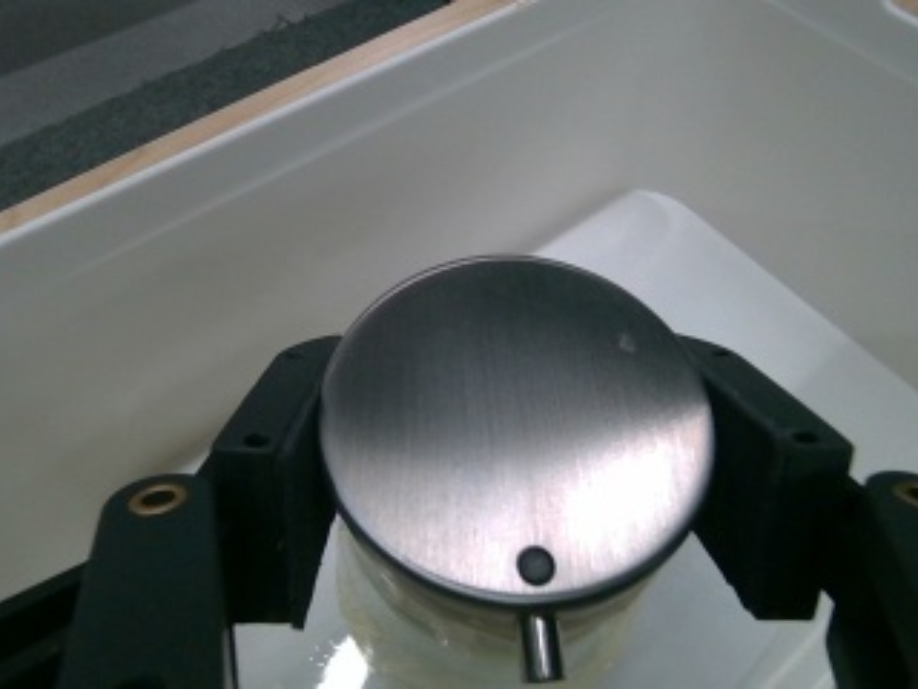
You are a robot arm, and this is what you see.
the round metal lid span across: 48 millimetres
